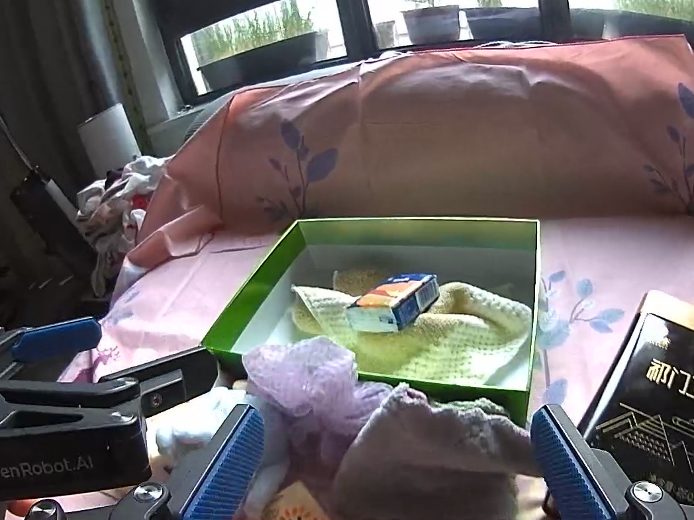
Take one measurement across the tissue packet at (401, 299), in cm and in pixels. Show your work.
True size ≈ 8.5 cm
Opposite edges: (355, 329), (435, 277)
Size in the image = √((435 - 355)² + (329 - 277)²) = 95 px
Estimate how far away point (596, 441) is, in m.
0.18
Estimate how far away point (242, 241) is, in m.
0.59
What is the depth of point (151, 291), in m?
0.53
